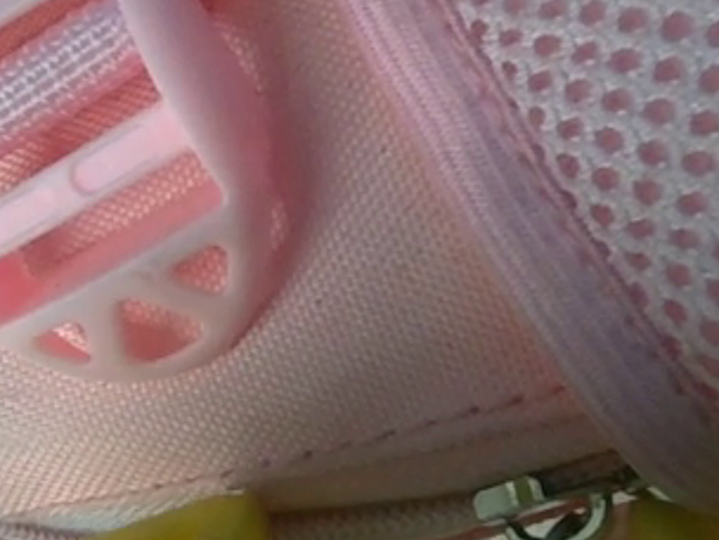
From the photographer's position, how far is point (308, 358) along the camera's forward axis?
87 mm

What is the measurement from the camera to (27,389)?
0.308ft

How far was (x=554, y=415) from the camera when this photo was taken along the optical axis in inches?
3.28

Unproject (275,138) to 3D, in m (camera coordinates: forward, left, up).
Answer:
(0.082, 0.007, 0.012)

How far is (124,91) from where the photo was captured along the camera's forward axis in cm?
7.9

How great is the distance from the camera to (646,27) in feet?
0.224

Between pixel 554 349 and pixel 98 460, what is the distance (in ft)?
0.158

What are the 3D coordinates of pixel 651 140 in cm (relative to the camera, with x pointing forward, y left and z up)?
(6.9, -2.2, 1.0)

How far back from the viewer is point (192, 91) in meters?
0.074

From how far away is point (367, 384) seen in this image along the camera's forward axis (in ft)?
0.286

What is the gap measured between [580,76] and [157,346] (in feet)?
0.144

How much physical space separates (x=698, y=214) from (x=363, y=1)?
1.29 inches

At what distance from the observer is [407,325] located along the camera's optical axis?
0.084 m

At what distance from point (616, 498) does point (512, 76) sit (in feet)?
0.143

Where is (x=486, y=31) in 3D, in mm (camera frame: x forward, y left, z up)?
(74, -10, 19)

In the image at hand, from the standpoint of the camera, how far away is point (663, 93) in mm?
68

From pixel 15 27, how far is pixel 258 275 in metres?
0.030

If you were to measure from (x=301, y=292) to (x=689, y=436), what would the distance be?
1.40 inches

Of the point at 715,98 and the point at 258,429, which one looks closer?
the point at 715,98
